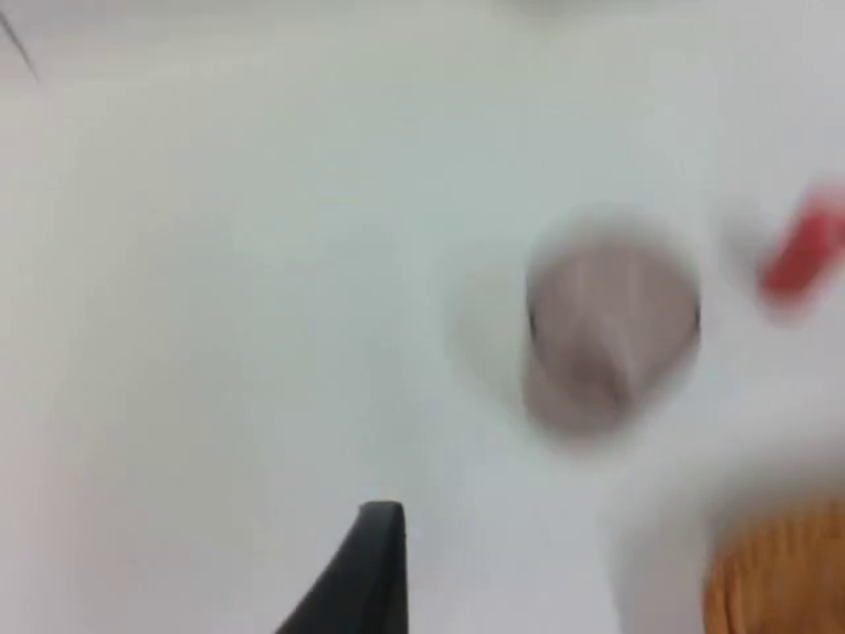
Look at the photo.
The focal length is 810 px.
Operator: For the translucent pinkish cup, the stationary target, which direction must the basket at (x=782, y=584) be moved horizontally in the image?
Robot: left
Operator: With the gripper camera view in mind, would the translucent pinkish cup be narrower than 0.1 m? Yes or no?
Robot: yes
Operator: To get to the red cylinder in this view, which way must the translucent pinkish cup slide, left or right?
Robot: right
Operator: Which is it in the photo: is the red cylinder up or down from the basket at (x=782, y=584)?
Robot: up
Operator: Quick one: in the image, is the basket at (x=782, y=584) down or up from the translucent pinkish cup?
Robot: down
